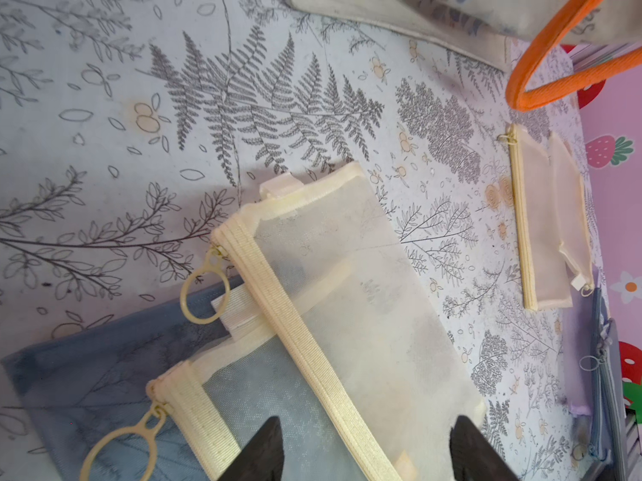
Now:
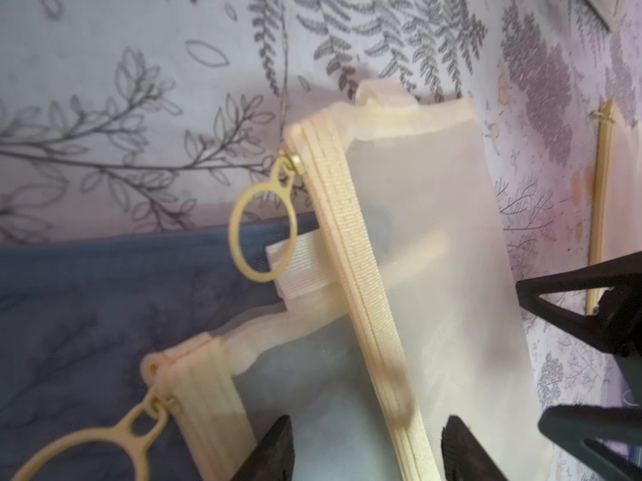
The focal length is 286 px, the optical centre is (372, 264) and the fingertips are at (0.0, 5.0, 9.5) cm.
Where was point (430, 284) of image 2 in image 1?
[342, 300]
